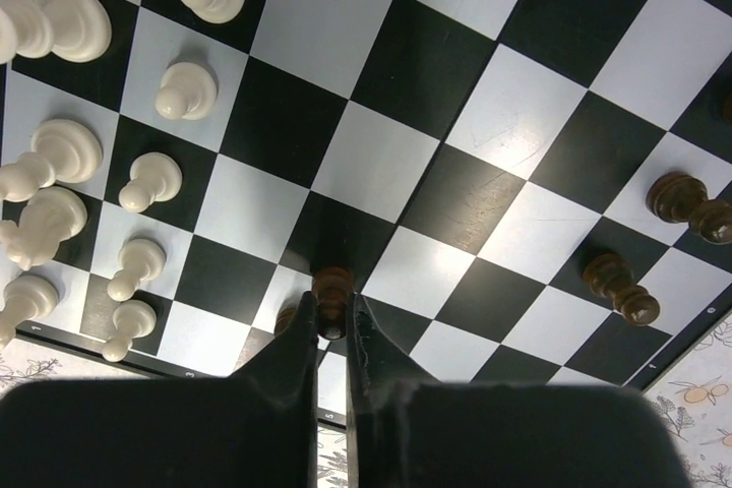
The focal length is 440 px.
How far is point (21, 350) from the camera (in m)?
0.202
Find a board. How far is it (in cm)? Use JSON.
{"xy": [431, 147], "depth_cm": 13.9}
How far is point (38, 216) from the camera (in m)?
0.135
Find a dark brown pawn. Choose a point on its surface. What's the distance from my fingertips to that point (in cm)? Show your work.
Where the fingertips would meet: pixel (336, 303), depth ≈ 14.9 cm
Dark brown pawn: pixel (608, 275), depth ≈ 15.2 cm
Forward = object depth - fingertip depth = 15.2 - 14.9 = 0.3 cm
Right of the fingertips ≈ 9.5 cm
Down from the fingertips ≈ -0.9 cm
Total distance = √(forward² + right² + down²) = √(0.3² + 9.5² + (-0.9)²) = 9.5 cm
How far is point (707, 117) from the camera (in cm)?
13.5
